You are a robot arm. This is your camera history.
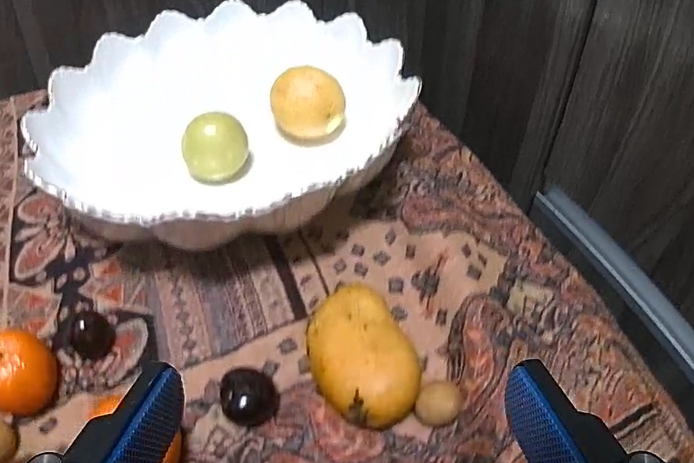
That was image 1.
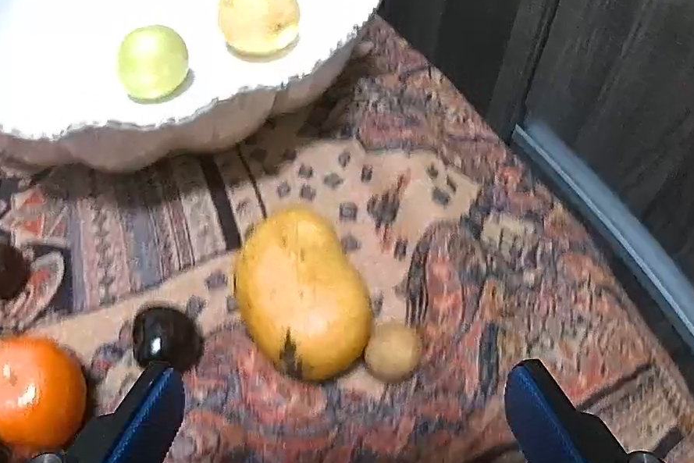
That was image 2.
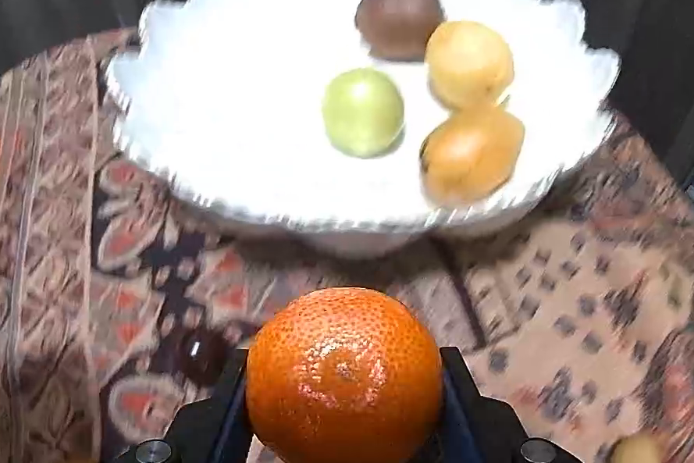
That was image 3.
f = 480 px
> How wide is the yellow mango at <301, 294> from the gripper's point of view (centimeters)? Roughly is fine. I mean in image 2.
5
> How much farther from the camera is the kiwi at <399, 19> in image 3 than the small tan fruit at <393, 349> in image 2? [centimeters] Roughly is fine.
11
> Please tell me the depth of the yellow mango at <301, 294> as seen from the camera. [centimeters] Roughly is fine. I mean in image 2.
17
